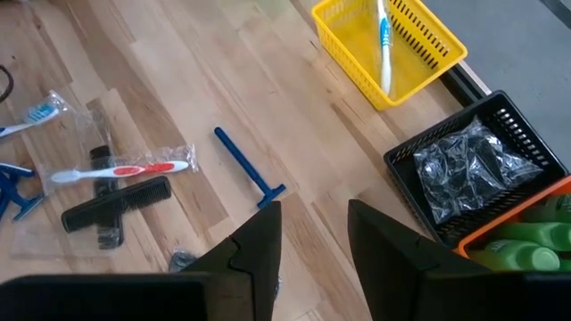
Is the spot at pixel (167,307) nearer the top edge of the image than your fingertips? No.
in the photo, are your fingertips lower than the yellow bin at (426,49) Yes.
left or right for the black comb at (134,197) Left.
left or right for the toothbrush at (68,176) Left.
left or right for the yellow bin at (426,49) Right.
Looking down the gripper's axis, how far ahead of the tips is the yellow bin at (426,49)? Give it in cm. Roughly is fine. 29 cm.
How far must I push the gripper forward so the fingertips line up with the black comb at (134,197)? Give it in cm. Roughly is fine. 21 cm.
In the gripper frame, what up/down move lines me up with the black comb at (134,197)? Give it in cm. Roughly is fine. 11 cm down.
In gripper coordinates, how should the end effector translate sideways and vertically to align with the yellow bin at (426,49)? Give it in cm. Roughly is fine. 16 cm to the right, 6 cm up.
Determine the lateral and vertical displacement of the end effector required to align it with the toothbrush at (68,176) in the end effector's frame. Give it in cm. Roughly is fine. 29 cm to the left, 9 cm down.
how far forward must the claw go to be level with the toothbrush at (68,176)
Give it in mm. 226 mm.
